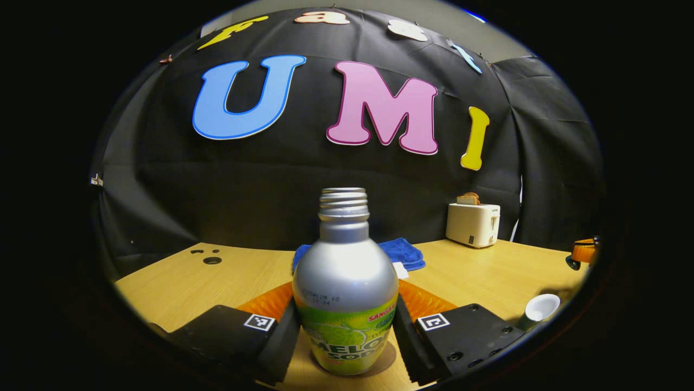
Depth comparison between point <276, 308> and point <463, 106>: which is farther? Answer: Of the two, point <276, 308> and point <463, 106>, the farther is point <463, 106>.
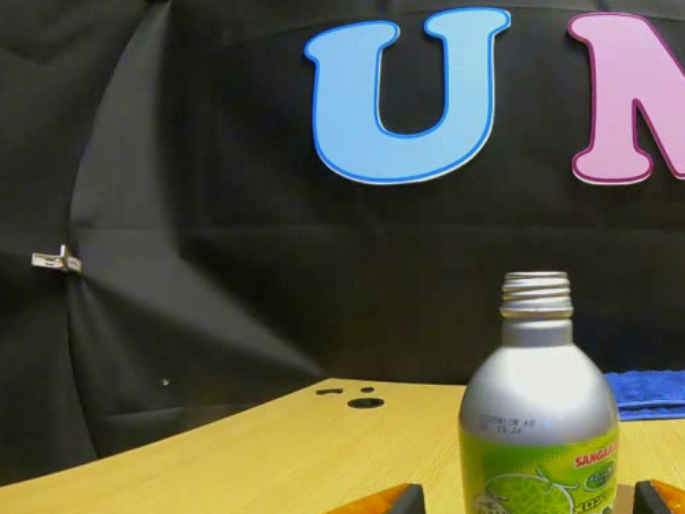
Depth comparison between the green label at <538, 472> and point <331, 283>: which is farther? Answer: Of the two, the green label at <538, 472> and point <331, 283>, the farther is point <331, 283>.
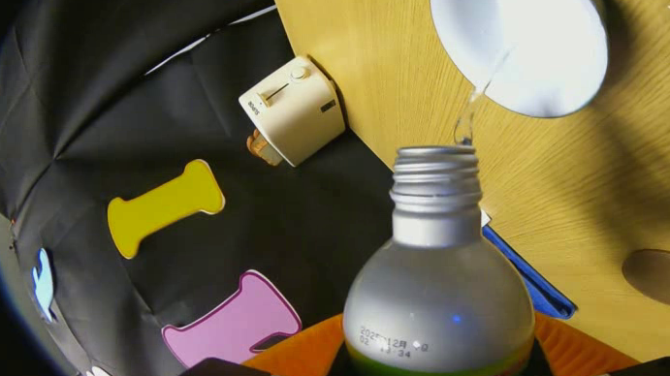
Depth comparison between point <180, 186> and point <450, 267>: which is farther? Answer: Of the two, point <180, 186> and point <450, 267>, the farther is point <180, 186>.
